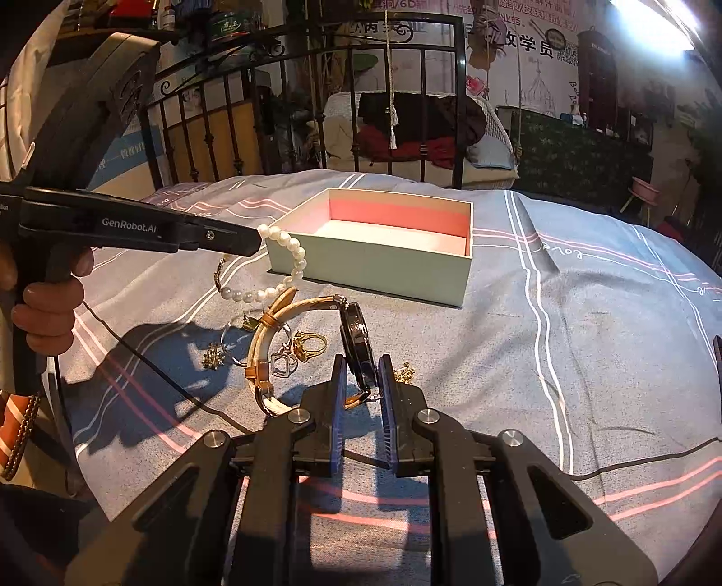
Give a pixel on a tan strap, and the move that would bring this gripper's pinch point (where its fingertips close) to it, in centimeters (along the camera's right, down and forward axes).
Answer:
(266, 343), offset (-4.4, -1.3, -0.7)

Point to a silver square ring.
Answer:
[283,363]

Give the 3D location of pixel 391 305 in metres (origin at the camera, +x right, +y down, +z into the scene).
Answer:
(0.026, 0.012, 0.235)

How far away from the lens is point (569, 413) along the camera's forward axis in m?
0.130

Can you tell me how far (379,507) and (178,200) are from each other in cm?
69.8

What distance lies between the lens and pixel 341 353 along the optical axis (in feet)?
0.627

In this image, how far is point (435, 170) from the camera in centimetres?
126.6

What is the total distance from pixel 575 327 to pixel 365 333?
0.209 meters

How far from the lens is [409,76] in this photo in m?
1.877

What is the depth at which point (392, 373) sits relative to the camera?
10.1 cm

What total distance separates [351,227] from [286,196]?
158 mm

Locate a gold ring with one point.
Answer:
(309,345)

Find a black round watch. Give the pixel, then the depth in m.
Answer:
(359,343), 0.109 m

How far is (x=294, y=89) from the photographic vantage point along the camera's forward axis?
1.851 m

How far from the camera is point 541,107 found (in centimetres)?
179.9

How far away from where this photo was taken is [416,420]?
0.076m

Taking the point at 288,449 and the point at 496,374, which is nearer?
the point at 288,449

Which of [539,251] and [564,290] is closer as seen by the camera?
[564,290]

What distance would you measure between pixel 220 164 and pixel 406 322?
1.034 m

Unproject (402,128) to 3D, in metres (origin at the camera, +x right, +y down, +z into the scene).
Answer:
(0.239, -0.914, 1.352)

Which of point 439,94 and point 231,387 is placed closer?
point 231,387
